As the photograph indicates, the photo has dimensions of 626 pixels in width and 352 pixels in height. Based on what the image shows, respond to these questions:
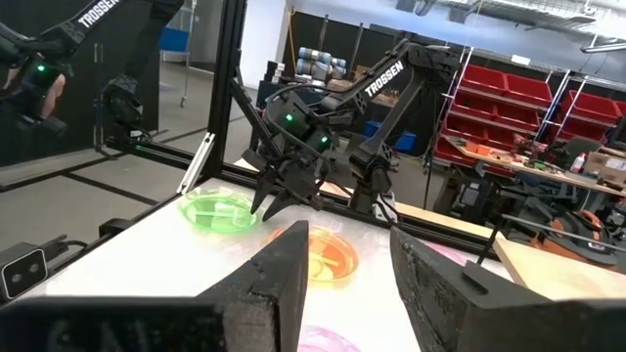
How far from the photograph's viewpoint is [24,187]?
1938 millimetres

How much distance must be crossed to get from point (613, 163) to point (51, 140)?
448.7cm

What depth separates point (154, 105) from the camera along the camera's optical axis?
291.2cm

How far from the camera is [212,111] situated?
0.671 meters

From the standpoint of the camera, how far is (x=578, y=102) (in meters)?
3.373

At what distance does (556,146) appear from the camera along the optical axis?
2971mm

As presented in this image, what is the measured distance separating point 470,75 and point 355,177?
11.375 feet

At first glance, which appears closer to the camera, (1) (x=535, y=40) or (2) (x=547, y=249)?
(2) (x=547, y=249)

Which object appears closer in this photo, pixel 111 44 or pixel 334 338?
pixel 334 338

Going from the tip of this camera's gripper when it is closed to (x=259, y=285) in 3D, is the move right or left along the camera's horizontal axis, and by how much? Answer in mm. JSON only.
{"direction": "left", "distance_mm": 21}

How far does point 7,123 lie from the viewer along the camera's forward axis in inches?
78.01

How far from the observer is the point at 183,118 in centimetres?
378.1

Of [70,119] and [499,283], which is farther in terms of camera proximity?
[70,119]

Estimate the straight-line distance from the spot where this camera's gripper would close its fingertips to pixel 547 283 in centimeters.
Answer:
34.2

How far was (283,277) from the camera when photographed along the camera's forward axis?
0.067 m

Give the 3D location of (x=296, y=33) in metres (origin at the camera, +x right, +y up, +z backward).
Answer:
(-0.221, 1.825, -3.990)

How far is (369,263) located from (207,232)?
0.281m

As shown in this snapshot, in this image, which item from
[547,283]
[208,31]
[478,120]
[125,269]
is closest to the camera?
[547,283]

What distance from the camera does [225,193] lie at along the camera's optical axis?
2.160ft

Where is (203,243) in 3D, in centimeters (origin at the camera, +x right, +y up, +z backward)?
(-17.3, -10.4, -49.3)

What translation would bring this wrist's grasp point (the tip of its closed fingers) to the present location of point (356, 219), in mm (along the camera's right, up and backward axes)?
(82, -74, -581)

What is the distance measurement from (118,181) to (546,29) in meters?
4.934

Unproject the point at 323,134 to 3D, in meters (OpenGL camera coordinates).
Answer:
(0.017, 0.079, -0.584)

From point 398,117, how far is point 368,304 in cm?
38.0

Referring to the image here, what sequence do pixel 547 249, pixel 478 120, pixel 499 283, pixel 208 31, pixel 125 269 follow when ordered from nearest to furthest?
1. pixel 499 283
2. pixel 125 269
3. pixel 547 249
4. pixel 478 120
5. pixel 208 31

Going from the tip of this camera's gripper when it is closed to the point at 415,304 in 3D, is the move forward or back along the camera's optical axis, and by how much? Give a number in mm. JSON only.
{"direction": "back", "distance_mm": 26}

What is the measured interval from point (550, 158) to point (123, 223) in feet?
11.351
